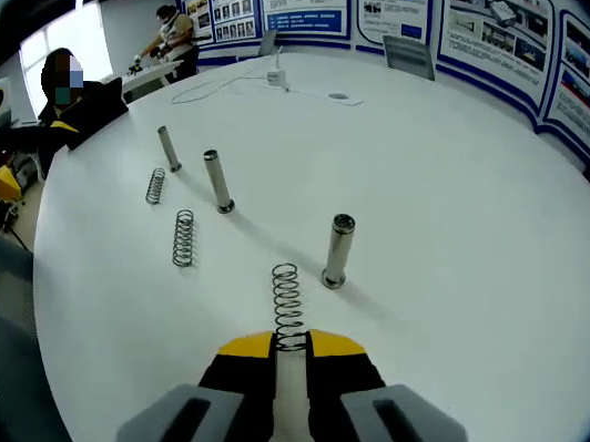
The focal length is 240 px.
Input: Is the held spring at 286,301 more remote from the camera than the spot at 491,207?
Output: nope
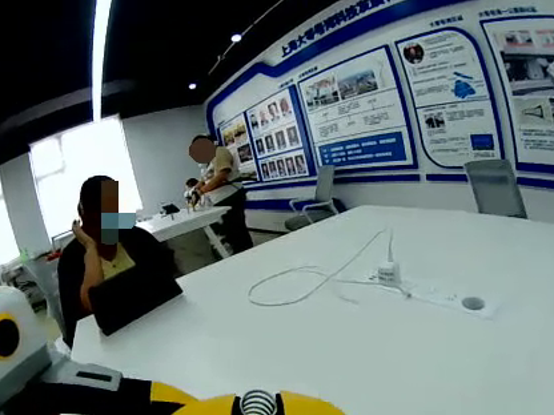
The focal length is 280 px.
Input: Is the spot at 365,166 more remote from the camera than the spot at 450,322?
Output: yep
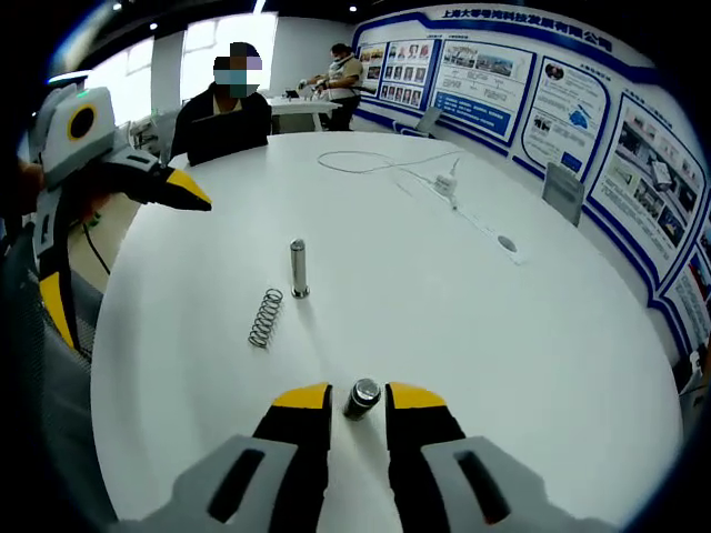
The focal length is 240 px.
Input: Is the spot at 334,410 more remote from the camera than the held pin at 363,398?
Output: yep
